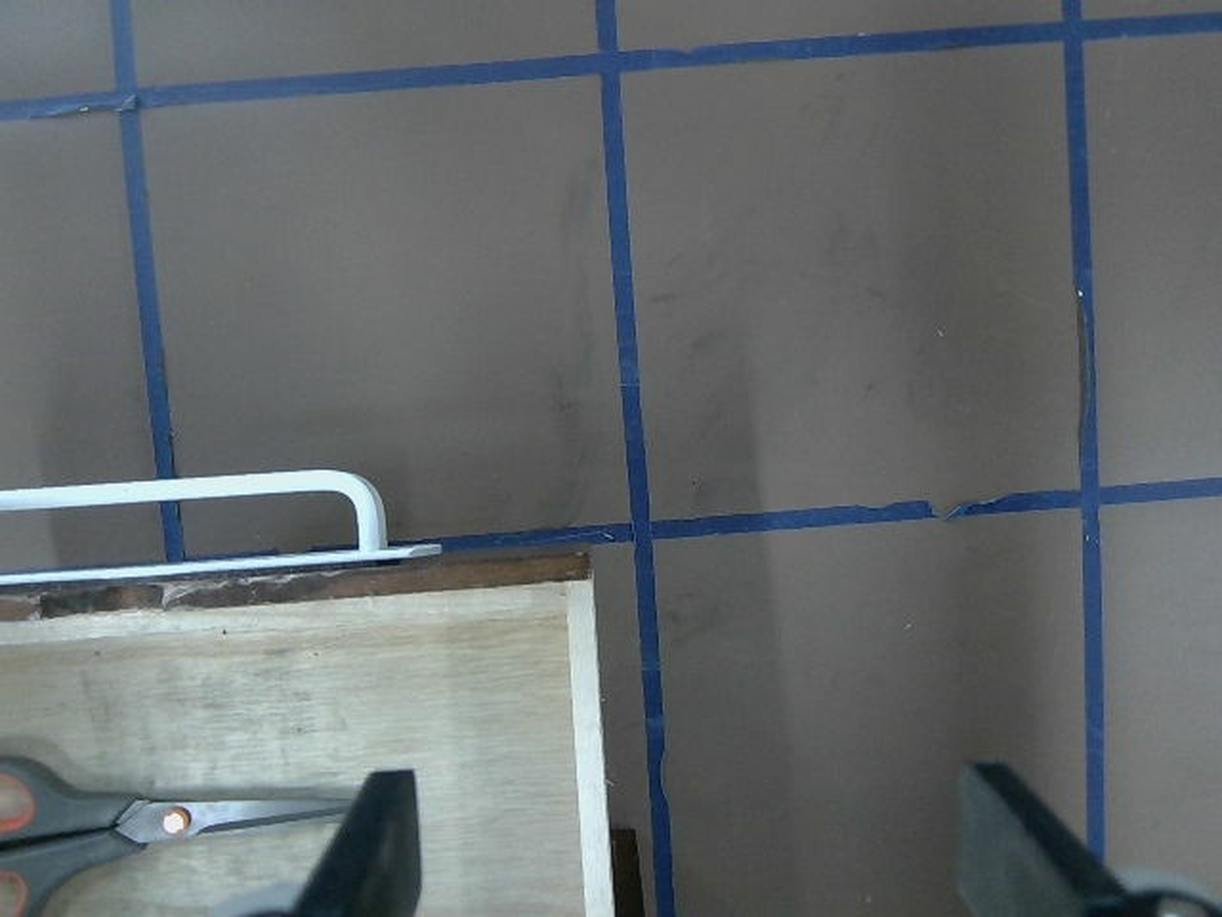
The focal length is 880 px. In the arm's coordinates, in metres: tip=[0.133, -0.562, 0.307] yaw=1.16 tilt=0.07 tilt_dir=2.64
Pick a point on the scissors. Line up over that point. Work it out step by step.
Scissors: at (62, 831)
Going straight down, the gripper lands at: (636, 552)
Offset right in the picture ~ -0.234 m
Offset up in the picture ~ -0.092 m
Picture right, in the arm's axes = (cos(yaw), sin(yaw)) = (cos(1.16), sin(1.16)) = (0.399, 0.917)
Picture up, in the arm's axes = (-sin(yaw), cos(yaw)) = (-0.917, 0.399)
Move = offset right * picture right + offset up * picture up = -0.234 * (0.399, 0.917) + (-0.092) * (-0.917, 0.399) = (-0.009, -0.251) m
Target = tip + move = (0.133, -0.562) + (-0.009, -0.251) = (0.124, -0.813) m
Length of the move = sqrt((-0.009)**2 + (-0.251)**2) = 0.251 m
Lined up before the move (within 0.02 m)? 0.251 >= 0.02, so no
